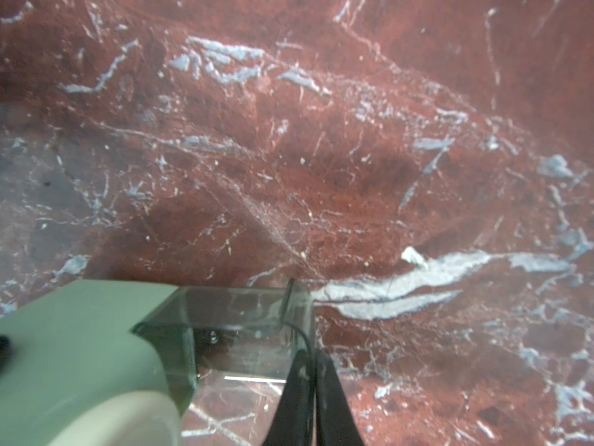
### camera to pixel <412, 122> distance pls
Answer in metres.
About 0.086 metres.

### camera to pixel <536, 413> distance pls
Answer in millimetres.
About 100 millimetres.

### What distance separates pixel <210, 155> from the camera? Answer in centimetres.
About 10.1 centimetres.

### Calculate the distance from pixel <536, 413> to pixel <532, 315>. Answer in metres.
About 0.042 metres.

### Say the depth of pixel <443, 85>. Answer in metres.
About 0.082 metres.

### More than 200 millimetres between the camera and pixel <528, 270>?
No.

